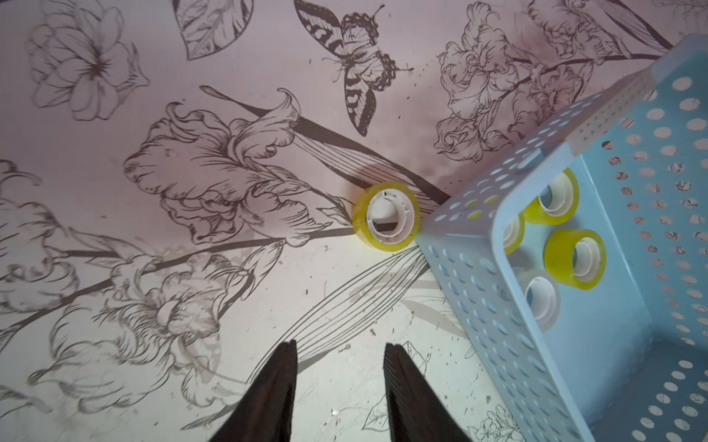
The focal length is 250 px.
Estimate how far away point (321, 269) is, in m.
0.17
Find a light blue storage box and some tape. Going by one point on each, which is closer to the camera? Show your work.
Light blue storage box: pixel (603, 378), depth ≈ 24.4 cm
Tape: pixel (389, 240), depth ≈ 17.2 cm
Comparison: 17.2 < 24.4
Closer: tape
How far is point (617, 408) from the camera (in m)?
0.25
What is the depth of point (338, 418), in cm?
17.6
